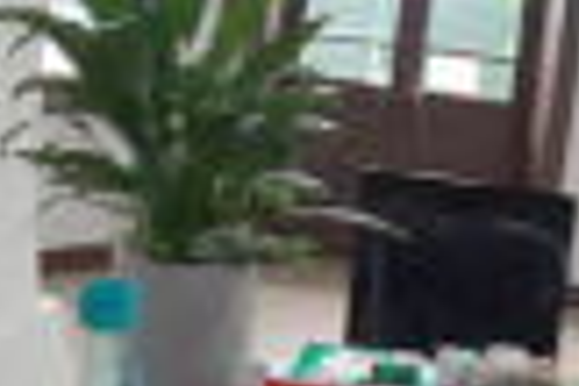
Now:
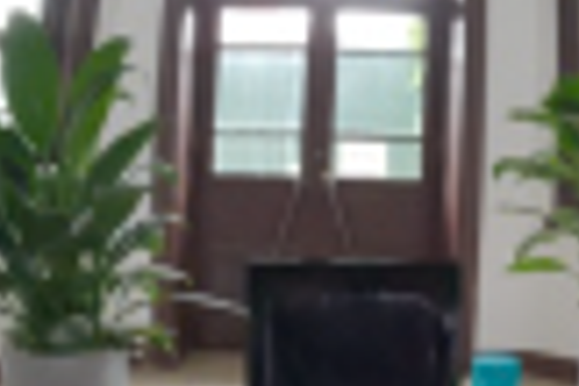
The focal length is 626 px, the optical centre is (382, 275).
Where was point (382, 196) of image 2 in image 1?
[469, 114]
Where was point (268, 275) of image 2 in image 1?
[379, 188]
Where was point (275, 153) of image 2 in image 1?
[362, 60]
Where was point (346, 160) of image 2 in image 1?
[436, 75]
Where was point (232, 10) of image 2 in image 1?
out of view
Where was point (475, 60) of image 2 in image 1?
out of view
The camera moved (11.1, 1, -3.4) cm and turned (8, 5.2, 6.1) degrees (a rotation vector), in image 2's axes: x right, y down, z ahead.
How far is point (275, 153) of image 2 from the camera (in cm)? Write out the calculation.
Same point in image 1: (362, 60)
Lens distortion: too large to triangulate
Depth by eye ≈ 382.5 cm
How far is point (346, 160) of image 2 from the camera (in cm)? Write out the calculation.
Same point in image 1: (436, 75)
Lens distortion: too large to triangulate
Depth by eye ≈ 384.0 cm
